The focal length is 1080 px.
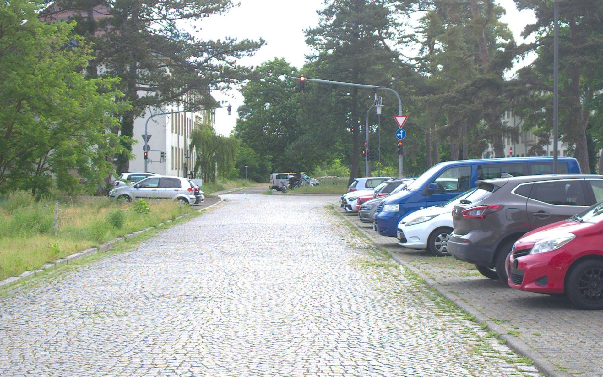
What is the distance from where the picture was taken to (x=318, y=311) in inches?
477

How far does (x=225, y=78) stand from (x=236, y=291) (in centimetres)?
5300

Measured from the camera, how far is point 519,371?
29.1 ft

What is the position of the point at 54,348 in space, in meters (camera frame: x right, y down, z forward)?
(-2.18, 1.45, 9.58)

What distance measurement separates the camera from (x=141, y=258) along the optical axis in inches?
807

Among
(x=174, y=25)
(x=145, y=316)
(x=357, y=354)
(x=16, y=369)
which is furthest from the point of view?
(x=174, y=25)

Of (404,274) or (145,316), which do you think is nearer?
(145,316)

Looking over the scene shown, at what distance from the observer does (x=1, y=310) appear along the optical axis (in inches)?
499

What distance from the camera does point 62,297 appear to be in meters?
13.5

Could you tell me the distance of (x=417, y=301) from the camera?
13814mm

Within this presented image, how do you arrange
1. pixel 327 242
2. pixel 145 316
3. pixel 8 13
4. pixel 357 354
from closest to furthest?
pixel 357 354, pixel 145 316, pixel 327 242, pixel 8 13

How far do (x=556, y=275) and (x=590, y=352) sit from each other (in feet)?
8.80

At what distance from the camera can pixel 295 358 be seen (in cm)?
900

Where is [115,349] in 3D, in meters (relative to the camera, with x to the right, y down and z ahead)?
(-1.65, 1.46, 9.64)

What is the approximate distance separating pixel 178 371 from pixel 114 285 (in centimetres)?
700

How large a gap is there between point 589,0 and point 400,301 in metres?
36.4

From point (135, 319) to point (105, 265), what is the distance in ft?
24.1

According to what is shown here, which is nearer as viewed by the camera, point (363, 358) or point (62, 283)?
point (363, 358)

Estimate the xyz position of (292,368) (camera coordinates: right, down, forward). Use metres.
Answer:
(-0.05, 1.45, 8.57)

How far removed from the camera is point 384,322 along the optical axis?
11422 millimetres

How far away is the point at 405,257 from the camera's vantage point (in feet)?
69.5

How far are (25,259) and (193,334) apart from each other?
8140mm

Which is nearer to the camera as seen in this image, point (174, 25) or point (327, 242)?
point (327, 242)
